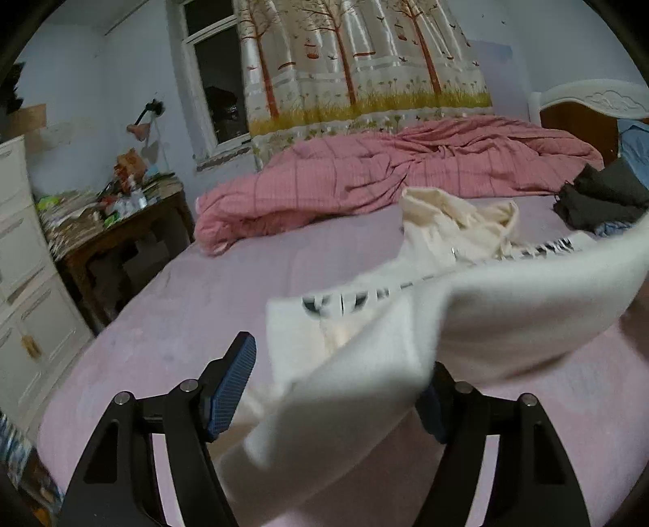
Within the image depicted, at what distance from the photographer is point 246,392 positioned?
9.35 inches

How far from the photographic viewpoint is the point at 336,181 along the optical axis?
2.223 feet

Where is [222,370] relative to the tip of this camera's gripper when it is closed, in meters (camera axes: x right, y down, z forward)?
(-0.037, 0.002, -0.049)

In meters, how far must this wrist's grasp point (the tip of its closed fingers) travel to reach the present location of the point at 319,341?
0.148

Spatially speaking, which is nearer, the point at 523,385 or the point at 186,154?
the point at 523,385

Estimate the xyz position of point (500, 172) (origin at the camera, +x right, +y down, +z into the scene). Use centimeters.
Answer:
(53.2, -29.3, 56.7)

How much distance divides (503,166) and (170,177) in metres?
1.690

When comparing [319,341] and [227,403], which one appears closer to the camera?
[227,403]

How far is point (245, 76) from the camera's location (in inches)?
38.06

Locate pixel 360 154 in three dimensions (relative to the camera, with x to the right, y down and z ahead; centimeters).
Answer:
(12.7, -39.2, 77.3)

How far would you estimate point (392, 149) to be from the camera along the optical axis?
0.786 m

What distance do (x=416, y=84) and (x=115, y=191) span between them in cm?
184.6

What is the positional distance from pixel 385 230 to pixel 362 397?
0.521 m

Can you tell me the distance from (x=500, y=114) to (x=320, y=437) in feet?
5.566

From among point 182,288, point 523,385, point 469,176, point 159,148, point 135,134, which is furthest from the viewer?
point 159,148

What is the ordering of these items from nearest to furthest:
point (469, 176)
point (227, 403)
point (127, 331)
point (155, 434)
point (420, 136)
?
point (227, 403)
point (155, 434)
point (127, 331)
point (469, 176)
point (420, 136)

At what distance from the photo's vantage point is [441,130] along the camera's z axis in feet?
2.483

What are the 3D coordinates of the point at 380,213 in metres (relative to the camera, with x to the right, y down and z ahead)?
(0.163, -0.164, 0.687)

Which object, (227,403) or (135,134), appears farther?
(135,134)

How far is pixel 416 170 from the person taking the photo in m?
0.699

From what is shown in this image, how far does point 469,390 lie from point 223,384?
8.4 cm

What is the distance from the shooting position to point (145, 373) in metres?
0.280

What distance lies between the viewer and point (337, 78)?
3.392ft

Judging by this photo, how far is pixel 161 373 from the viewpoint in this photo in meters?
0.278

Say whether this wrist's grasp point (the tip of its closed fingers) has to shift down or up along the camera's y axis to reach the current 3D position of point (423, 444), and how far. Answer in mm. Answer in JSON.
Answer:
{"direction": "down", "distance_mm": 101}

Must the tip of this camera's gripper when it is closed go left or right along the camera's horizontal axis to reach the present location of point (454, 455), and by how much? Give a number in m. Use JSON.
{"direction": "right", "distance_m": 0.033}

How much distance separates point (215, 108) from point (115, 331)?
60.72 inches
